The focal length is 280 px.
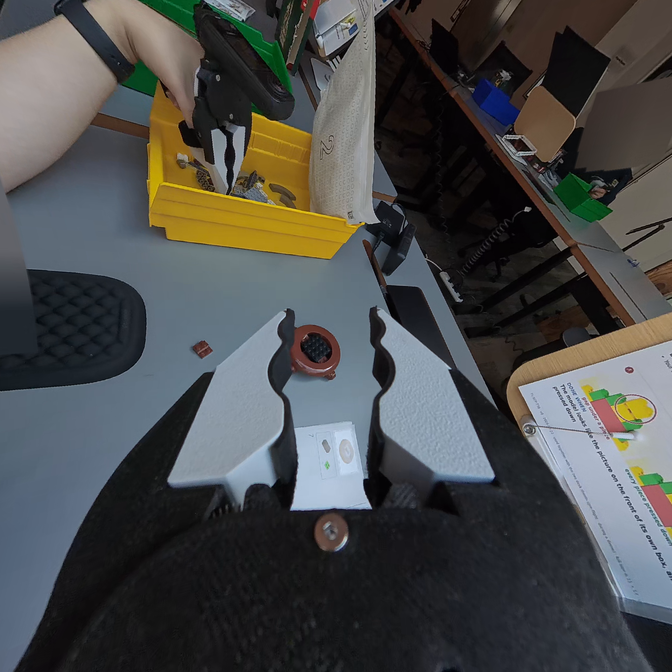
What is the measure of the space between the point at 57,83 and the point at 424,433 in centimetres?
48.9

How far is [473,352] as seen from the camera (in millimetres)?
1849

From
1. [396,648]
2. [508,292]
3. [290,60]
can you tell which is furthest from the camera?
[508,292]

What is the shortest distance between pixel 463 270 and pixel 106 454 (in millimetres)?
1903

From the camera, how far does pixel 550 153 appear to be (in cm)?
155.7

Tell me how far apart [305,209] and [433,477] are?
0.580 metres

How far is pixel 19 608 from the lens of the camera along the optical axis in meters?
0.206

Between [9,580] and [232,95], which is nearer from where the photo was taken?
[9,580]

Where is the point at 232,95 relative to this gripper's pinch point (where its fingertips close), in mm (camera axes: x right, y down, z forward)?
(-124, -281, 192)

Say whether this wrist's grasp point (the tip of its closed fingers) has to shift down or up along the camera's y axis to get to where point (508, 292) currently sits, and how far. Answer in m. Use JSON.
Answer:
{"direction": "up", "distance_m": 0.279}

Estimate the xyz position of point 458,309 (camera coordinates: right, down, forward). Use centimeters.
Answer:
(85.9, -18.6, 198.1)

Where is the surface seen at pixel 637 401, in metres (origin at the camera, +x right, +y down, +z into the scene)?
(0.313, 0.068, 0.293)

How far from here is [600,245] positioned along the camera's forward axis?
4.907ft

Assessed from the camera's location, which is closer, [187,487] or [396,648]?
[396,648]

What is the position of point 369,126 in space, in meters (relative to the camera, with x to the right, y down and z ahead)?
(0.043, -0.275, 0.370)

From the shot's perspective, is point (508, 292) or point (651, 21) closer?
point (508, 292)

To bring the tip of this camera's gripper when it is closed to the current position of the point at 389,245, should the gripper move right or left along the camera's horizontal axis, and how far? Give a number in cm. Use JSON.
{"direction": "right", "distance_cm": 12.4}

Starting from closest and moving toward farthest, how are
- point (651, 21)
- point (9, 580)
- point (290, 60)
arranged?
point (9, 580) → point (290, 60) → point (651, 21)

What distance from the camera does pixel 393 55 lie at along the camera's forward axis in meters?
4.079

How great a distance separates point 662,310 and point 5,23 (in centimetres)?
236.4

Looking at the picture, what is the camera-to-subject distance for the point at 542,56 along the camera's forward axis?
15.285ft

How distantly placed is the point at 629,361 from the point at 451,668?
39.8cm

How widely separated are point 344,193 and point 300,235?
0.299ft

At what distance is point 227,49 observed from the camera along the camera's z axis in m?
0.294

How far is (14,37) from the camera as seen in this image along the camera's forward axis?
284mm

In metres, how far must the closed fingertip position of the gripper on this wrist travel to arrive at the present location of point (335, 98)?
0.456

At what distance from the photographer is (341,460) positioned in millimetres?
362
